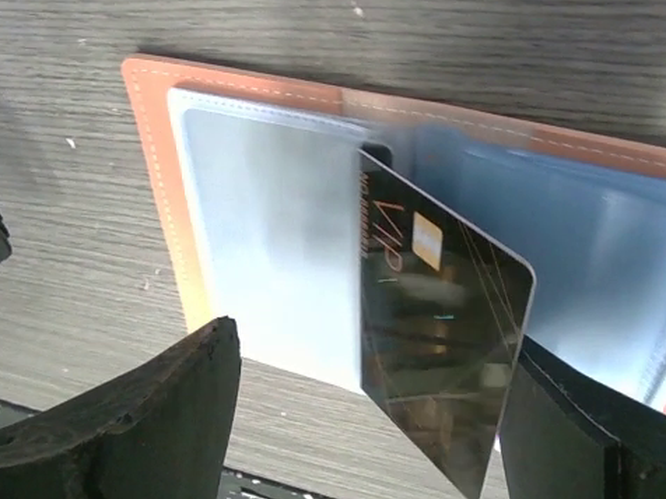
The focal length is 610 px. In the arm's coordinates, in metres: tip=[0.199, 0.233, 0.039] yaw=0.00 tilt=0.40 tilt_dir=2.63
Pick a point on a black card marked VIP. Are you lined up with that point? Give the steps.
Black card marked VIP: at (434, 316)
Going straight down, the gripper lands at: (374, 317)
Gap right in the image ≈ 0.017 m
Gap up in the image ≈ 0.012 m
Image right, in the arm's axes = (cos(yaw), sin(yaw)) = (cos(0.00), sin(0.00)) = (1.000, 0.000)
Image up, in the arm's axes = (-sin(yaw), cos(yaw)) = (0.000, 1.000)
Move = gap right * image right + gap up * image up = 0.017 * (1.000, 0.000) + 0.012 * (0.000, 1.000) = (0.017, 0.012) m
Goal = tip + move = (0.199, 0.233) + (0.017, 0.012) = (0.216, 0.245) m
Length of the move = sqrt(0.017^2 + 0.012^2) = 0.021 m
Lined up (within 0.02 m)? 0.021 >= 0.02, so no
